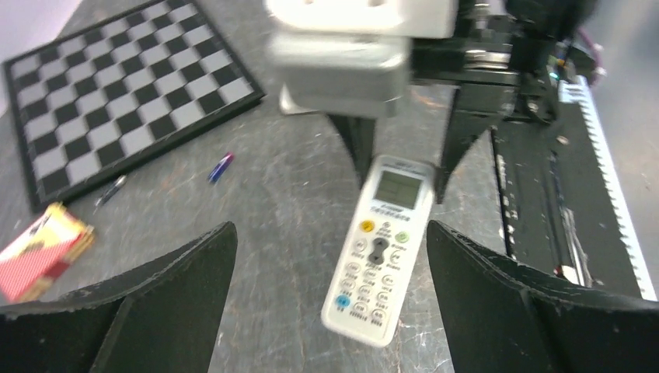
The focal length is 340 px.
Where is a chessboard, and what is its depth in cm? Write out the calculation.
Pixel: (122, 89)
Endpoints: (18, 140), (227, 43)
Apparent size = √((227 − 18)² + (140 − 43)²) = 230 px
Real size ≈ 31.0 cm
Depth = focal length × real size ÷ apparent size = 340 × 31.0 ÷ 230 = 45.8 cm
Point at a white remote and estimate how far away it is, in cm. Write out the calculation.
Pixel: (362, 306)
Endpoints: (352, 338), (410, 161)
Apparent size = √((410 − 352)² + (338 − 161)²) = 186 px
Real size ≈ 12.6 cm
Depth = focal length × real size ÷ apparent size = 340 × 12.6 ÷ 186 = 23.0 cm
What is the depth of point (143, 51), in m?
0.511
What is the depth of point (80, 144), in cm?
43.5
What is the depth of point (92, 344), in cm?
5.9
